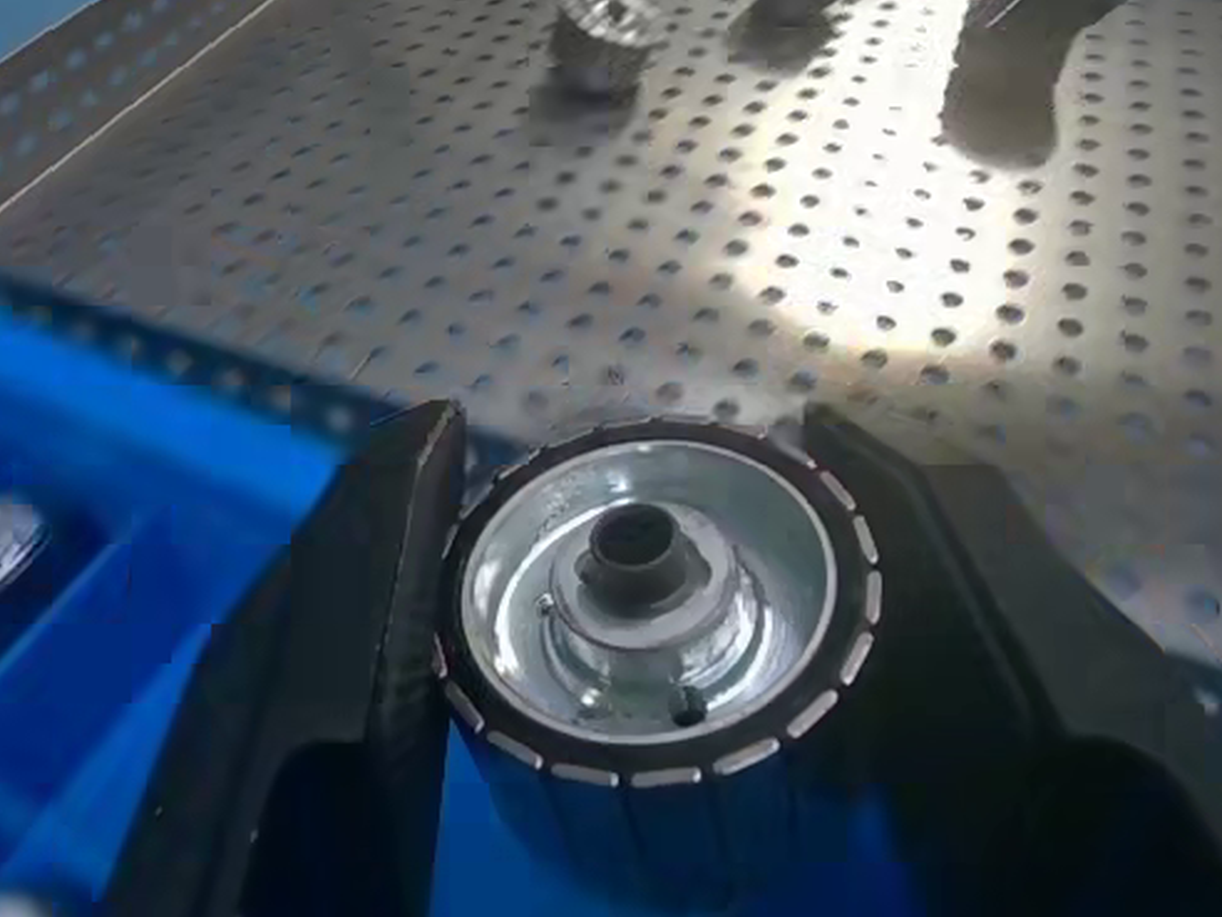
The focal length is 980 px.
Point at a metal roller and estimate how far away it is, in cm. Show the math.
Pixel: (664, 582)
Endpoints: (608, 893), (692, 424)
Size in pixels = sqrt((692 - 608)**2 + (893 - 424)**2) = 476 px
Real size ~ 4.2 cm
Distance from the camera = focal length * real size / size in pixels = 980 * 4.2 / 476 = 8.6 cm
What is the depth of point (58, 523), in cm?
18.8
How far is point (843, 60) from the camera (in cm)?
34.8
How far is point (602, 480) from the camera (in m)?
0.094
